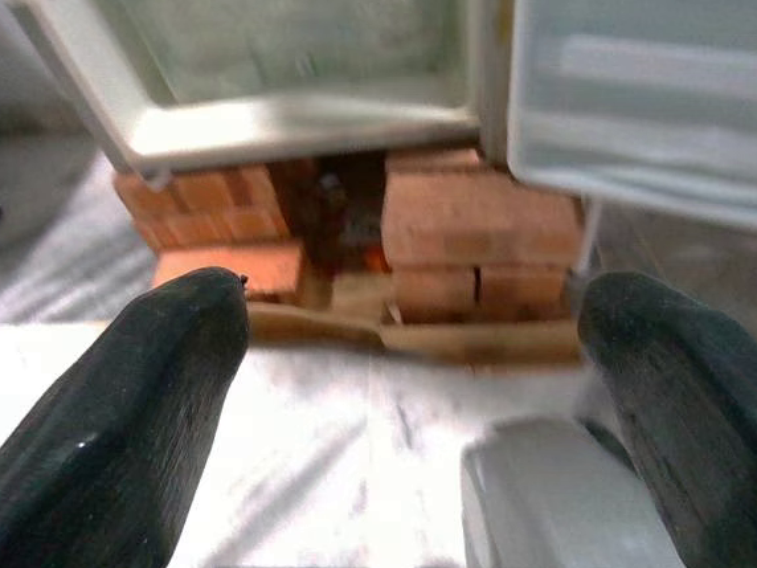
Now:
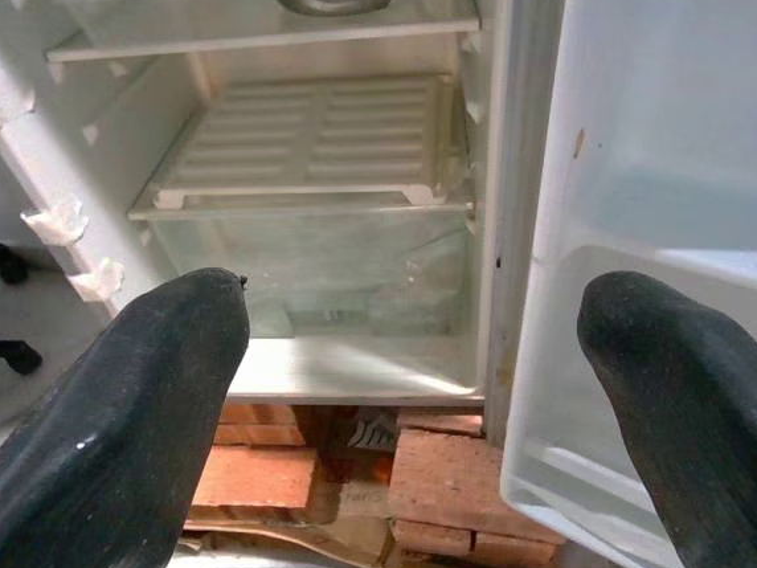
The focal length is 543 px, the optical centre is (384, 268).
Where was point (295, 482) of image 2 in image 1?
[282, 267]
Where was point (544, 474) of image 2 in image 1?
[554, 91]
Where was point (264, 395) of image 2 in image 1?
[234, 146]
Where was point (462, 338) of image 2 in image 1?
[450, 73]
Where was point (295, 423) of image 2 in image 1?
[277, 204]
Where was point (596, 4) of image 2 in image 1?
out of view
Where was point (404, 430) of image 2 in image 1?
[394, 172]
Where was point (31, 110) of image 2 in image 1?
out of view
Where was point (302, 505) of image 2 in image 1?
[291, 287]
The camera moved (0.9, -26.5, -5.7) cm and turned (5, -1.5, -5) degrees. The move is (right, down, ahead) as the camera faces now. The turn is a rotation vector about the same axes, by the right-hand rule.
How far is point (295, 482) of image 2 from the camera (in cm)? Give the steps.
Same point in image 1: (282, 267)
Lens distortion: small
With the camera's turn undone = (282, 267) rotated by (-5, 1.5, 5) degrees = (295, 306)
Shift in y = 306 - 482 = -176 px
Pixels from centre = 306 - 268 = 38 px
Depth = (focal length * move down - pixels from centre * move ahead) / shift = (543 * (-26.5) - 38 * (-5.7)) / (-176) = (-14389.5 - (-216.6)) / (-176) = -14172.9 / (-176) = 80.5 cm
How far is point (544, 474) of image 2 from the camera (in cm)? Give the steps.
Same point in image 1: (554, 91)
Lens distortion: small
With the camera's turn undone = (554, 91) rotated by (-5, 1.5, 5) degrees = (578, 156)
Shift in y = 156 - 474 = -318 px
Pixels from centre = 156 - 268 = -112 px
Depth = (focal length * move down - pixels from centre * move ahead) / shift = (543 * (-26.5) - (-112) * (-5.7)) / (-318) = (-14389.5 - 638.4) / (-318) = -15027.9 / (-318) = 47.3 cm
